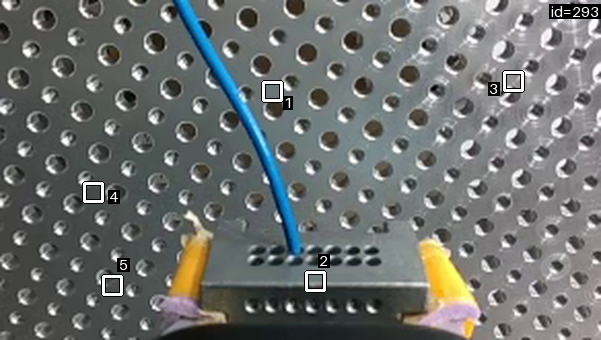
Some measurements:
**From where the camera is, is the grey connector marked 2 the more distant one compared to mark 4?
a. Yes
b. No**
b. No

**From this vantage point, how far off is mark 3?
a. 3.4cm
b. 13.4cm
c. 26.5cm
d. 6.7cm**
c. 26.5cm

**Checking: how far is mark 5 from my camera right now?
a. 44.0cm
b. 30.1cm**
b. 30.1cm

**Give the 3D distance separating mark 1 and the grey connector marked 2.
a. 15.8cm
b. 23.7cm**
a. 15.8cm

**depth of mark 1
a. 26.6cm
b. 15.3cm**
a. 26.6cm

